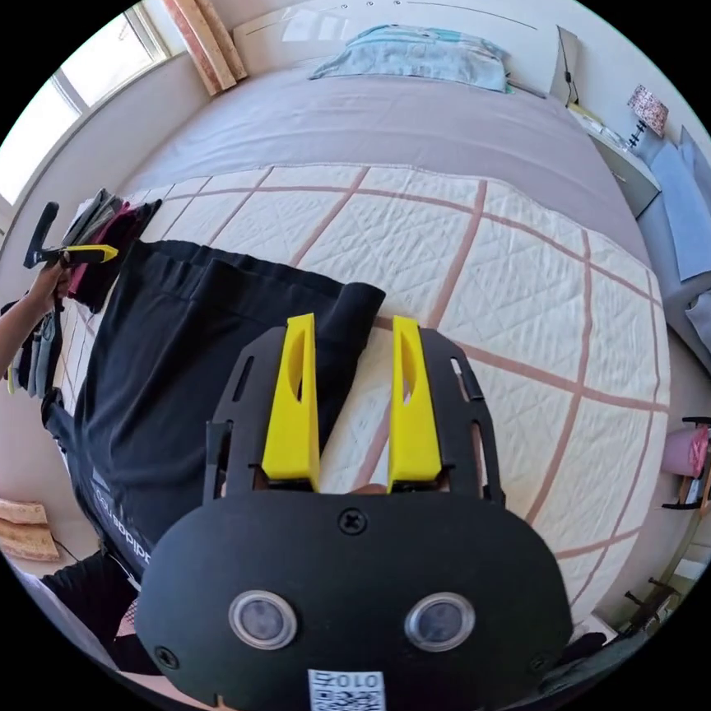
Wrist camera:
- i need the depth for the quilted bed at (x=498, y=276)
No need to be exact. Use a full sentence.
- The quilted bed at (x=498, y=276) appears at a camera distance of 8 in.
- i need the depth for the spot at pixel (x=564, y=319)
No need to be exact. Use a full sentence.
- The spot at pixel (x=564, y=319) appears at a camera distance of 7 in.
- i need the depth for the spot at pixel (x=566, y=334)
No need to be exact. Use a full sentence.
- The spot at pixel (x=566, y=334) appears at a camera distance of 7 in.
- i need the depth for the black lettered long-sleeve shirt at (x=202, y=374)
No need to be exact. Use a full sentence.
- The black lettered long-sleeve shirt at (x=202, y=374) appears at a camera distance of 9 in.
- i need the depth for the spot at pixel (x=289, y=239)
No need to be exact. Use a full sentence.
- The spot at pixel (x=289, y=239) appears at a camera distance of 11 in.
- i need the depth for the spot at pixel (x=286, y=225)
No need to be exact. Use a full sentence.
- The spot at pixel (x=286, y=225) appears at a camera distance of 11 in.
